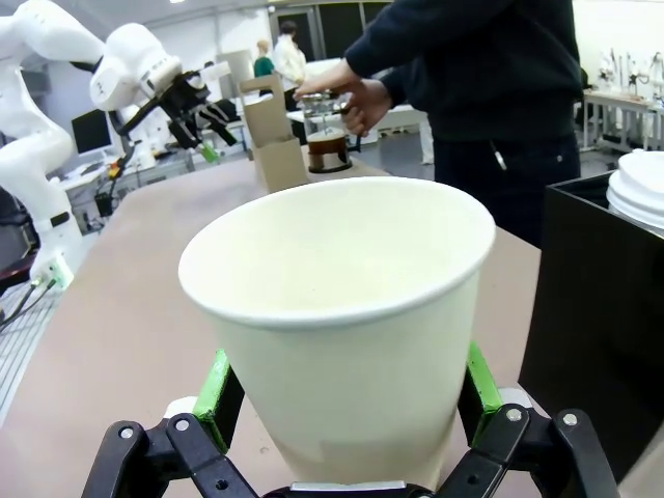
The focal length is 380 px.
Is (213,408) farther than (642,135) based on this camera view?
No

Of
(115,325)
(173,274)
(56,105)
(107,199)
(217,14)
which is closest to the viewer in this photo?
(115,325)

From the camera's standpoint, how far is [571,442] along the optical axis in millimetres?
78

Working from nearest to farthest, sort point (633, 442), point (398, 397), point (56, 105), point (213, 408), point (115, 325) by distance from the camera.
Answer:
1. point (398, 397)
2. point (213, 408)
3. point (633, 442)
4. point (115, 325)
5. point (56, 105)

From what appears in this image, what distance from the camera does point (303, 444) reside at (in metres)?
0.10

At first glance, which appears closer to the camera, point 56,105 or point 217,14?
point 56,105

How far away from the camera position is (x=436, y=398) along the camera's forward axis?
3.79 inches

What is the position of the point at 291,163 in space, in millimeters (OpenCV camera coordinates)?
(-81, -184, 720)

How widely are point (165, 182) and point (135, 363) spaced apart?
0.81 metres

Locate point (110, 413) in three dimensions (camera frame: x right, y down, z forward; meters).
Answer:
(-0.182, 0.128, 0.254)

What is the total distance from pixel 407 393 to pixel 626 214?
0.482ft

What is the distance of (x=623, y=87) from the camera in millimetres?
3711

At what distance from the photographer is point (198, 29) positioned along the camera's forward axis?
5.46m

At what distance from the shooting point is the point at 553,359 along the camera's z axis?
0.637 feet

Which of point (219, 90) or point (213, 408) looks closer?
point (213, 408)

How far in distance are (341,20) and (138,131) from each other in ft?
19.09

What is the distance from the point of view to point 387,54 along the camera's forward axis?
507 millimetres

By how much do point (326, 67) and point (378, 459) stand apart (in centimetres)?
551.5

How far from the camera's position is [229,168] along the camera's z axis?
990 millimetres

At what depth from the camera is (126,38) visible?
561 millimetres

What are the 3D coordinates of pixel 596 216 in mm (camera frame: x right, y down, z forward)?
(122, -19, 144)

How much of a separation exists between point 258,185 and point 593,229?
0.71 m

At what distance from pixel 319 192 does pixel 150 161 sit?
7.691 ft
